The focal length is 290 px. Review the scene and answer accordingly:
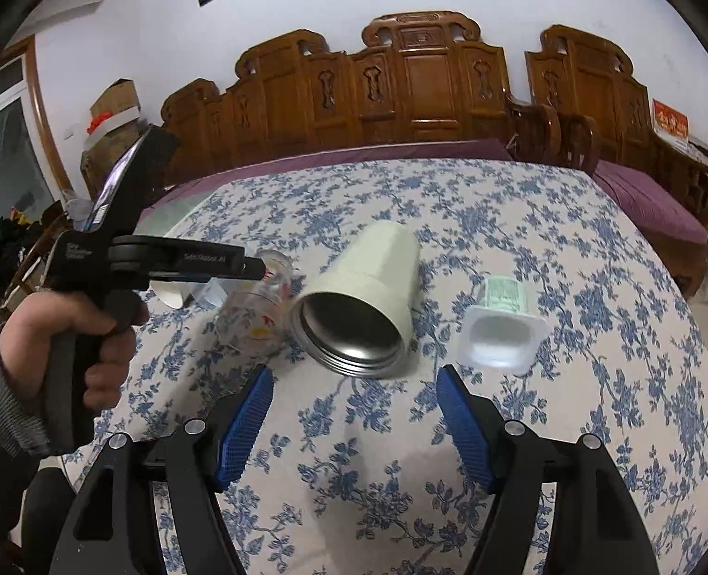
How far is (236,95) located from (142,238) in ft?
5.258

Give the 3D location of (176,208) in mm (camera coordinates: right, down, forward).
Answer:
(-564, -257, 762)

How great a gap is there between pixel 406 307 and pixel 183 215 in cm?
71.2

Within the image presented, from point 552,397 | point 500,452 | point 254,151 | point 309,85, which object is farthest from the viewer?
point 254,151

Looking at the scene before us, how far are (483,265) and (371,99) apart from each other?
3.726 feet

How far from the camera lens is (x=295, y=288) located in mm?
337

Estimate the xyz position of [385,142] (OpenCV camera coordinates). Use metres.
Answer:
(0.140, -0.652, 1.173)

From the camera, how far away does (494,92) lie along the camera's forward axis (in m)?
0.906

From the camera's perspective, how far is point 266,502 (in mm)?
160

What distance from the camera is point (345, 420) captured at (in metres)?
0.204

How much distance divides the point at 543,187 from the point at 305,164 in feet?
3.041

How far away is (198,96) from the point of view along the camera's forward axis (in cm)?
126.4

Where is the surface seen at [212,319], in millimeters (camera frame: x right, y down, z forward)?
(-175, 38, 323)

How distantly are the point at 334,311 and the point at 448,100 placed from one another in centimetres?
119.3

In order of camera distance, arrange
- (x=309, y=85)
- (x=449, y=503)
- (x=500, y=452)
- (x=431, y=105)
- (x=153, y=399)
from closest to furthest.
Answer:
(x=500, y=452), (x=449, y=503), (x=153, y=399), (x=431, y=105), (x=309, y=85)

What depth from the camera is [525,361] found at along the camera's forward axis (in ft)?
0.629

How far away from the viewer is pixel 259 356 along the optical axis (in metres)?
0.268

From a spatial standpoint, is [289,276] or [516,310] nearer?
[516,310]

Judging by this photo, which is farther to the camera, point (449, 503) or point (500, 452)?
point (449, 503)

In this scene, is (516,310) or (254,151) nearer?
(516,310)

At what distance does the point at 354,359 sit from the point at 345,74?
4.350 ft

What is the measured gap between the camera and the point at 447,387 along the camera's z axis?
101 millimetres

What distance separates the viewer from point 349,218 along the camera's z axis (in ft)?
1.448
